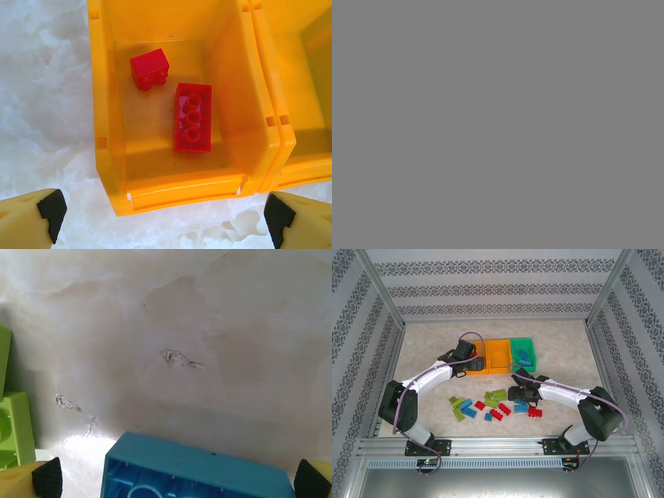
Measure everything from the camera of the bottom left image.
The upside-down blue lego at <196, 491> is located 9 mm from the end effector's fingertips.
